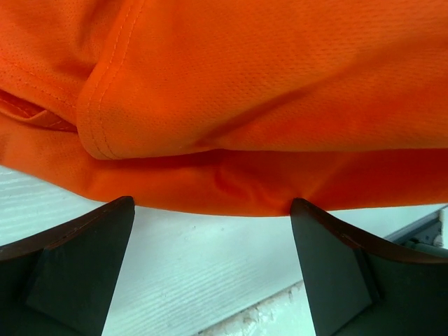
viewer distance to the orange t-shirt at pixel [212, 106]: 9.0cm.
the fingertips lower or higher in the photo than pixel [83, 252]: Higher.
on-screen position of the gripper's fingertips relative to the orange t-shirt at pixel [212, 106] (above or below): Below.
